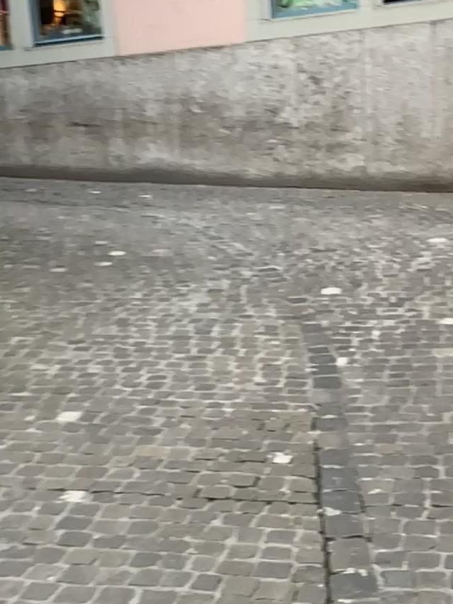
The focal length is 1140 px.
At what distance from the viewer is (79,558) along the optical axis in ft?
10.6

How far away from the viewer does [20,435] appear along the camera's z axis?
14.0 feet

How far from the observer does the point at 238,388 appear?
15.2 ft

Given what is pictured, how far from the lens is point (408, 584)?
297 centimetres

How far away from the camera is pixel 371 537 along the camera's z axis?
326 cm
